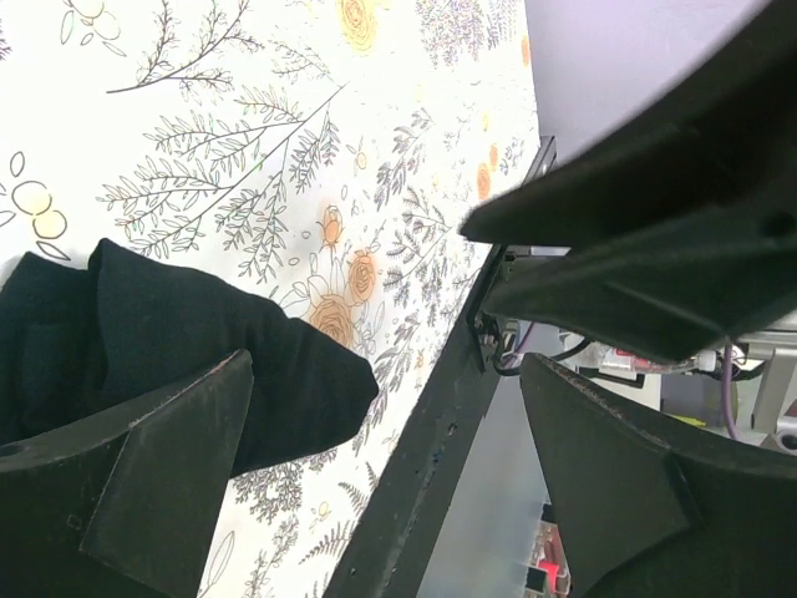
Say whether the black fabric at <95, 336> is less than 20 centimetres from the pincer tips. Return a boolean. True
